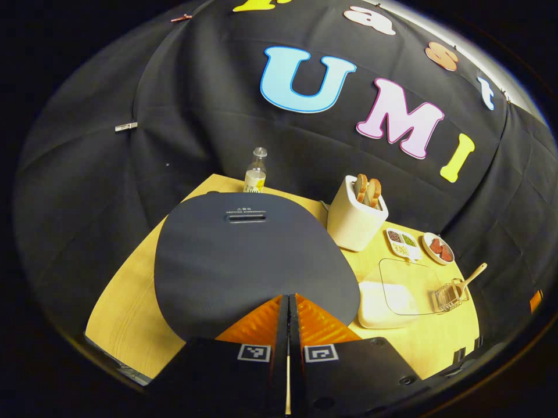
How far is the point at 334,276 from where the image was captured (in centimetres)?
17.8

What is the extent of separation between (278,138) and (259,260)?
56.8cm

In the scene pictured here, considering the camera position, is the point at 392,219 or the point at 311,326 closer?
the point at 311,326

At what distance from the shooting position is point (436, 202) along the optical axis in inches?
26.97

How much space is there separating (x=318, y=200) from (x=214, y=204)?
581 mm

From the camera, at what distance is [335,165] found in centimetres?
66.8

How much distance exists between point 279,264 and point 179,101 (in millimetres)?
767

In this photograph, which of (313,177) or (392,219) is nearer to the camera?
(313,177)

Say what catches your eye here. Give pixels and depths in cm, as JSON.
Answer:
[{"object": "dark blue rice cooker", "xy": [247, 255], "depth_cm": 18.4}]

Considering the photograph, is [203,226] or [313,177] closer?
[203,226]

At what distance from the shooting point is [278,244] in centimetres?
20.4

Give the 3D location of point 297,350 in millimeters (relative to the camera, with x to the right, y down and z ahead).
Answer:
(8, 77, 63)

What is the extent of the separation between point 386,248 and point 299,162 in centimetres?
47.6

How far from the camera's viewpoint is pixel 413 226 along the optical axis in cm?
78.2

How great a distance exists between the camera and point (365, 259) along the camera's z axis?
19.44 inches

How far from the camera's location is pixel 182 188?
768 mm

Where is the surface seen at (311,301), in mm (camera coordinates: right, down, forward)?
(29, 97, 149)

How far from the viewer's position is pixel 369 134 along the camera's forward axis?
577 mm
